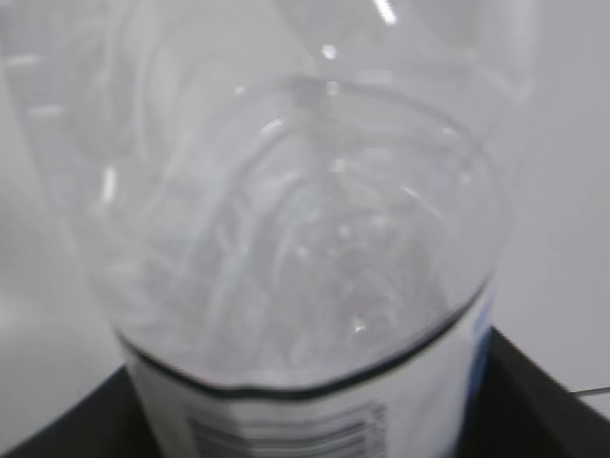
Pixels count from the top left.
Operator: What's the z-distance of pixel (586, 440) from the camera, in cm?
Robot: around 7.4cm
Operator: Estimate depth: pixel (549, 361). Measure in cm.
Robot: around 25.5cm
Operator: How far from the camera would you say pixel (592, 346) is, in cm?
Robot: around 25.2cm
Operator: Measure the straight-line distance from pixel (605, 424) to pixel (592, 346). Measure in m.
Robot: around 0.194m
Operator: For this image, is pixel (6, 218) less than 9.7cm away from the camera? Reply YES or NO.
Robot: NO
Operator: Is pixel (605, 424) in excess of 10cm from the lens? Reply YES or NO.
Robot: NO
